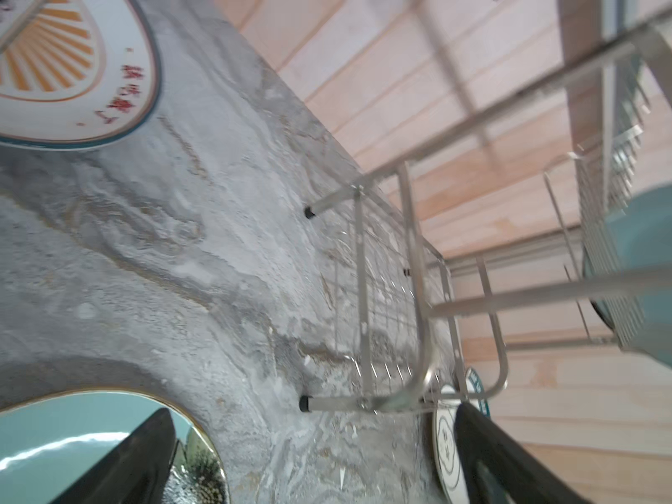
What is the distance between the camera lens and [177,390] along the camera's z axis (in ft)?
0.675

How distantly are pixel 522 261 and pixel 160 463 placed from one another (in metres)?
0.984

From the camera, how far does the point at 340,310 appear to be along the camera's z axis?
401 millimetres

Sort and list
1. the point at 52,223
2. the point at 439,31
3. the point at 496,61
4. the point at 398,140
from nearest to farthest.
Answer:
the point at 52,223 → the point at 439,31 → the point at 496,61 → the point at 398,140

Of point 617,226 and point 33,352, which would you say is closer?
point 33,352

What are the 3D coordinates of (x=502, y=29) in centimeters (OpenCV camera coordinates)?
(23.1, -29.0, 42.3)

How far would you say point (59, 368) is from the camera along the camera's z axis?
15.6 cm

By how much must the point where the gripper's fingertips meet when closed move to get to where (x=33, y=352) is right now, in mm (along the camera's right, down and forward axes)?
(-169, 2, 57)

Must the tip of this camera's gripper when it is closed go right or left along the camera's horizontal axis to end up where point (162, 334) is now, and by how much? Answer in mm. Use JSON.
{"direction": "left", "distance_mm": 126}

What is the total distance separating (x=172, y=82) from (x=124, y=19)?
5.3 centimetres

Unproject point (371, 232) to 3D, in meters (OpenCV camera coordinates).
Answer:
(0.063, -0.034, 0.541)

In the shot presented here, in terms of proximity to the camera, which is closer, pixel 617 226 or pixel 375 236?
pixel 617 226

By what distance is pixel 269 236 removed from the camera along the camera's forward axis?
0.326m

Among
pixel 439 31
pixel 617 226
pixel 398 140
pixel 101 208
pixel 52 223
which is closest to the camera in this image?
pixel 52 223

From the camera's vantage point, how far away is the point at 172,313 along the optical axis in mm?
217

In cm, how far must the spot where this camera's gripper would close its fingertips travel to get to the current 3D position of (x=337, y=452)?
28.7

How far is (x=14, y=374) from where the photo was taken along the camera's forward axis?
0.464 feet

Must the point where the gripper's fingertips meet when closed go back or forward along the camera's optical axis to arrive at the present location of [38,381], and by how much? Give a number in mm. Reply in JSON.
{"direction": "forward", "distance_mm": 56}

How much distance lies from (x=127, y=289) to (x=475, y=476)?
0.745 feet

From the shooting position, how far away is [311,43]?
0.421m

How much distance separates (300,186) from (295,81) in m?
0.186

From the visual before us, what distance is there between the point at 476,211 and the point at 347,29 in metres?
0.515

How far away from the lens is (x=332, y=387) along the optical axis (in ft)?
1.139

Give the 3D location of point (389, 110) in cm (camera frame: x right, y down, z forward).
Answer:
(9.2, -23.2, 51.4)

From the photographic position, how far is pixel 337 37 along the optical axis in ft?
1.369

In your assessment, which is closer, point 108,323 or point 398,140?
point 108,323

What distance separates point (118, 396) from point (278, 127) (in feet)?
1.120
